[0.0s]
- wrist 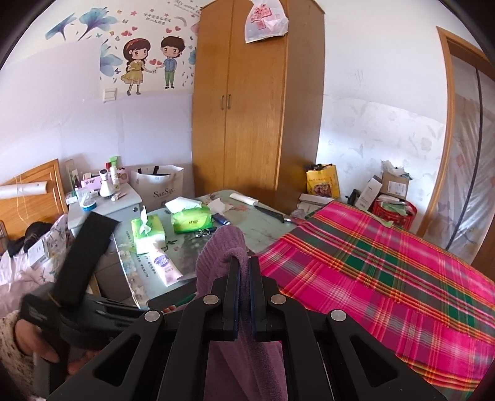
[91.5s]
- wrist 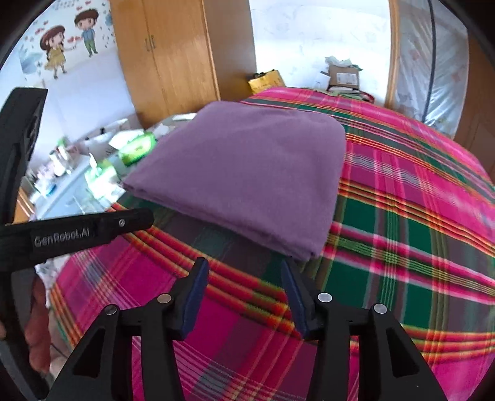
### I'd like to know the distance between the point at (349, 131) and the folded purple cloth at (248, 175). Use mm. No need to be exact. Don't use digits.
two hundred thirty-eight millimetres

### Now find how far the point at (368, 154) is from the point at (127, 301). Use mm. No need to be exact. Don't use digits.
three hundred thirty-nine millimetres

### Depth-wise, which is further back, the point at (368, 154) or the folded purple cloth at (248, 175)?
the point at (368, 154)

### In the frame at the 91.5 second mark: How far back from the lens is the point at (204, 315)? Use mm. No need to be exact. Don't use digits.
one hundred twenty-two millimetres

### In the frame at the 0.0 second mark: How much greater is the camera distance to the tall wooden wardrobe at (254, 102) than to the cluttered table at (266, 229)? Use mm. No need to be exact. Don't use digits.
two hundred eighty-six millimetres

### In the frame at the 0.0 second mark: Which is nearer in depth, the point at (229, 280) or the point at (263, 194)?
the point at (229, 280)

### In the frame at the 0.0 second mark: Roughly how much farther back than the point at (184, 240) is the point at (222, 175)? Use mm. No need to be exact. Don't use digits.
seven hundred forty-four millimetres

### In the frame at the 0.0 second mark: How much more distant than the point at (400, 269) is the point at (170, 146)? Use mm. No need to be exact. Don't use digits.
one thousand thirty-seven millimetres

